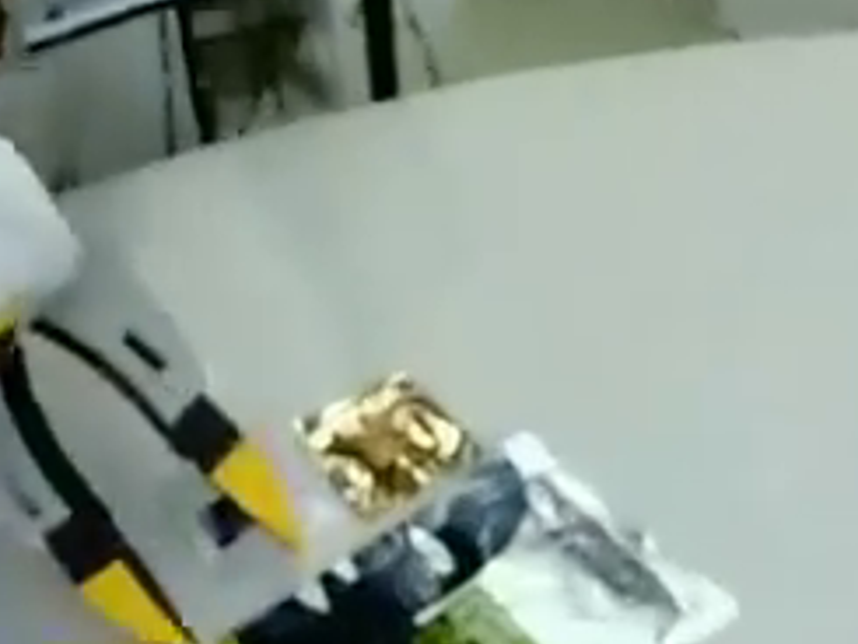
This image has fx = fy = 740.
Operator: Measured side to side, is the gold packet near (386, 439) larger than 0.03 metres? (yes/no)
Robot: yes
